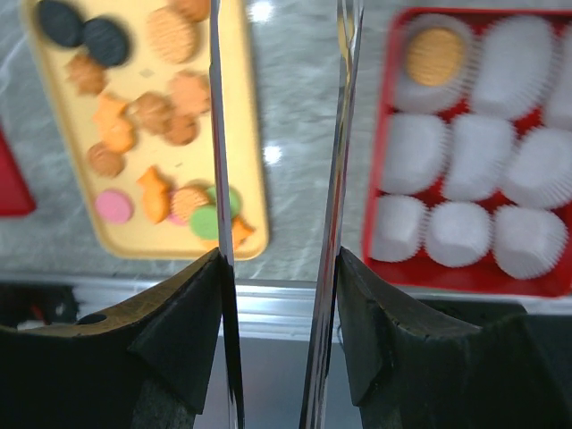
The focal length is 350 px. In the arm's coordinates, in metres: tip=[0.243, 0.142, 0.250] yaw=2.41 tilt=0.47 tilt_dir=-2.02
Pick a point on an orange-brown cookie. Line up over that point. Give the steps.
Orange-brown cookie: at (173, 36)
Spot straight below the gripper: (323, 135)
Error right in the picture: about -0.140 m
Error up in the picture: about 0.095 m
Picture right, in the arm's axes = (cos(yaw), sin(yaw)) = (cos(2.41), sin(2.41)) = (-0.744, 0.668)
Picture up, in the arm's axes = (-sin(yaw), cos(yaw)) = (-0.668, -0.744)
Move = error right * picture right + error up * picture up = -0.140 * (-0.744, 0.668) + 0.095 * (-0.668, -0.744) = (0.041, -0.164) m
Goal = tip + move = (0.243, 0.142) + (0.041, -0.164) = (0.284, -0.022) m
Length of the move = sqrt(0.041^2 + (-0.164)^2) = 0.169 m
Lined up already (within 0.02 m)? 0.169 >= 0.02, so no
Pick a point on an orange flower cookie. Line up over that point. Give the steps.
Orange flower cookie: at (86, 73)
Spot straight below the gripper: (323, 135)
Error right in the picture: about -0.244 m
Error up in the picture: about 0.062 m
Picture right, in the arm's axes = (cos(yaw), sin(yaw)) = (cos(2.41), sin(2.41)) = (-0.744, 0.668)
Picture up, in the arm's axes = (-sin(yaw), cos(yaw)) = (-0.668, -0.744)
Move = error right * picture right + error up * picture up = -0.244 * (-0.744, 0.668) + 0.062 * (-0.668, -0.744) = (0.140, -0.209) m
Goal = tip + move = (0.243, 0.142) + (0.140, -0.209) = (0.383, -0.067) m
Length of the move = sqrt(0.140^2 + (-0.209)^2) = 0.252 m
Lined up already (within 0.02 m)? 0.252 >= 0.02, so no
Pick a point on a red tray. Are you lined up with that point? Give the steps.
Red tray: at (483, 277)
Spot straight below the gripper: (323, 135)
Error right in the picture: about 0.179 m
Error up in the picture: about -0.141 m
Picture right, in the arm's axes = (cos(yaw), sin(yaw)) = (cos(2.41), sin(2.41)) = (-0.744, 0.668)
Picture up, in the arm's axes = (-sin(yaw), cos(yaw)) = (-0.668, -0.744)
Move = error right * picture right + error up * picture up = 0.179 * (-0.744, 0.668) + (-0.141) * (-0.668, -0.744) = (-0.039, 0.224) m
Goal = tip + move = (0.243, 0.142) + (-0.039, 0.224) = (0.204, 0.366) m
Length of the move = sqrt((-0.039)^2 + 0.224^2) = 0.227 m
Lined up (within 0.02 m)? 0.227 >= 0.02, so no
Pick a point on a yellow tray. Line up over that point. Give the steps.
Yellow tray: at (136, 239)
Spot straight below the gripper: (323, 135)
Error right in the picture: about -0.236 m
Error up in the picture: about -0.138 m
Picture right, in the arm's axes = (cos(yaw), sin(yaw)) = (cos(2.41), sin(2.41)) = (-0.744, 0.668)
Picture up, in the arm's axes = (-sin(yaw), cos(yaw)) = (-0.668, -0.744)
Move = error right * picture right + error up * picture up = -0.236 * (-0.744, 0.668) + (-0.138) * (-0.668, -0.744) = (0.268, -0.055) m
Goal = tip + move = (0.243, 0.142) + (0.268, -0.055) = (0.511, 0.087) m
Length of the move = sqrt(0.268^2 + (-0.055)^2) = 0.274 m
Lined up already (within 0.02 m)? 0.274 >= 0.02, so no
